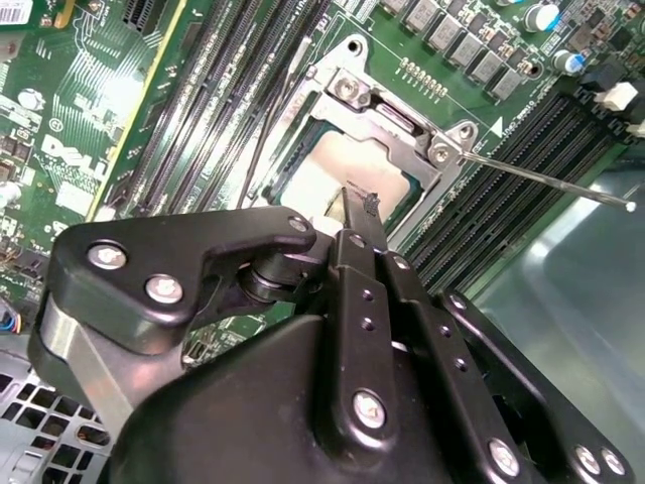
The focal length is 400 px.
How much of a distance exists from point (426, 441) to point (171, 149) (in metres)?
0.138

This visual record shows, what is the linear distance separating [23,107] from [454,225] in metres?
0.183

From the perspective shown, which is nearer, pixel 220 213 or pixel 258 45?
pixel 220 213

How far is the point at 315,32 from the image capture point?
0.141m

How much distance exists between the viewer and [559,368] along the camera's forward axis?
149 millimetres

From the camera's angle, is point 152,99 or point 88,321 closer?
point 88,321

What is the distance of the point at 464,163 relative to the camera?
16.5cm

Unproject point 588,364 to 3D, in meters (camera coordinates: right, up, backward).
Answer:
(0.095, -0.045, -0.141)

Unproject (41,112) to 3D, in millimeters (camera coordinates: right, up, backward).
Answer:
(-109, 49, -153)

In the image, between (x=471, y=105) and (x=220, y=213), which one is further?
(x=471, y=105)

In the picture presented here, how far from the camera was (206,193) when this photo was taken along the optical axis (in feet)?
0.555

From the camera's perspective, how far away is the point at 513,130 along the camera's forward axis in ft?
0.530

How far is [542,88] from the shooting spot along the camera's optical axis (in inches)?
6.04

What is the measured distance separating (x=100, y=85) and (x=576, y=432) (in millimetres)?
183

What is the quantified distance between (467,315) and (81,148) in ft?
0.520

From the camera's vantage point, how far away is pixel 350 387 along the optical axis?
0.065 m

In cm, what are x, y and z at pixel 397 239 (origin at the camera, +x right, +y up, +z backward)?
(3.5, 0.0, -18.3)

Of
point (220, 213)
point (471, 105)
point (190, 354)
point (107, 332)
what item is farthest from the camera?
point (190, 354)

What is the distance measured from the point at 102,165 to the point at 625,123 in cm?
20.8

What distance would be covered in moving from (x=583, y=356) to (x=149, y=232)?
0.497 ft

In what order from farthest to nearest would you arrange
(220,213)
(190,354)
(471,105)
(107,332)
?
(190,354)
(471,105)
(220,213)
(107,332)

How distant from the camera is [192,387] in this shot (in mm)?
60

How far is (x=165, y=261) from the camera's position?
0.249 feet
